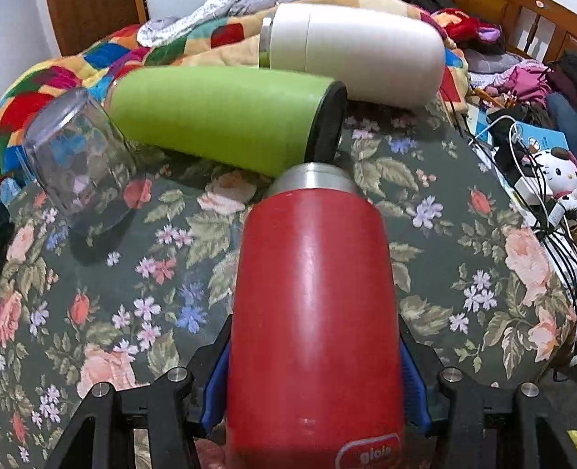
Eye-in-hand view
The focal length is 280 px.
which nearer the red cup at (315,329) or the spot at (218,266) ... the red cup at (315,329)
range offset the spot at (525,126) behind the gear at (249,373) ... not in frame
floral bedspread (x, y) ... (87,302)
